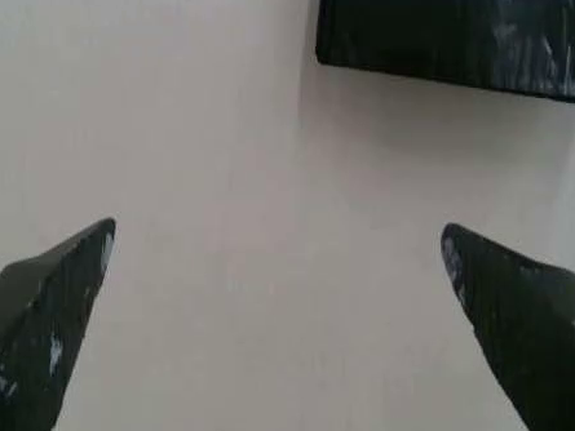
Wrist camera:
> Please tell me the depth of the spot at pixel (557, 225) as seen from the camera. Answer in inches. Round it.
~20 inches
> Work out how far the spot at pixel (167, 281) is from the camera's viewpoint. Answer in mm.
~415 millimetres
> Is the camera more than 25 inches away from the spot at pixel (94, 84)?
No
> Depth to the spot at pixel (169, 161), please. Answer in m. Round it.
~0.38 metres
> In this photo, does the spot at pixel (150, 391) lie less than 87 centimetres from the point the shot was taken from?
Yes
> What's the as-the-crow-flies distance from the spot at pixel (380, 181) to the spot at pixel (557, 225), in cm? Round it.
~22 centimetres
